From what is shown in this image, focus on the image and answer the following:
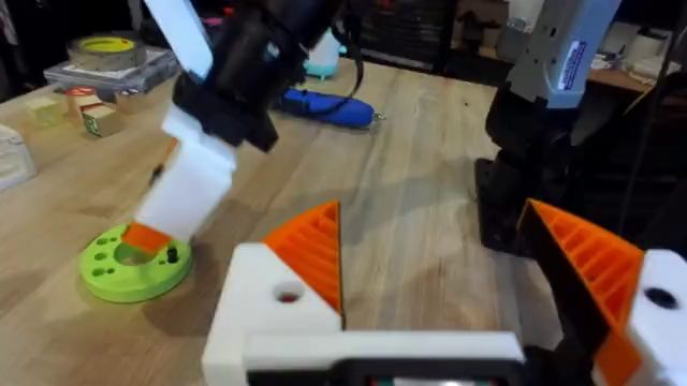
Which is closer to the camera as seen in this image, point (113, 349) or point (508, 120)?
point (113, 349)

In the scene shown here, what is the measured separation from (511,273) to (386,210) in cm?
15.2

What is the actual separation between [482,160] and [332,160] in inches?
8.86

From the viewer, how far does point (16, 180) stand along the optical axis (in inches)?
16.90

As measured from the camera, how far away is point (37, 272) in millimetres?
340

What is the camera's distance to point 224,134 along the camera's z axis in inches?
9.45

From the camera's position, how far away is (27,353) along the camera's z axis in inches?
11.13

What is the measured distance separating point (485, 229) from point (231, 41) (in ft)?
1.119

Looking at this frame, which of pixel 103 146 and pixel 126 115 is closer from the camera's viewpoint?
pixel 103 146

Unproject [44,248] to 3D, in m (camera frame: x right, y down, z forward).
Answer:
(-0.275, 0.048, 0.363)

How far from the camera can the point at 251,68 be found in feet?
0.792

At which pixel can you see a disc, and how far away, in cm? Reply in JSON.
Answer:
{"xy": [135, 263], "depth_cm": 35.7}

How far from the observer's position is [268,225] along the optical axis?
425mm

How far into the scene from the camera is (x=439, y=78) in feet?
2.991

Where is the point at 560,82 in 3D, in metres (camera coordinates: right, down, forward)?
(0.215, -0.112, 0.382)

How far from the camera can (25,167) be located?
1.420 ft

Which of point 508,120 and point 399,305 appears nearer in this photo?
point 399,305

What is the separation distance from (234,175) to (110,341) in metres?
0.245
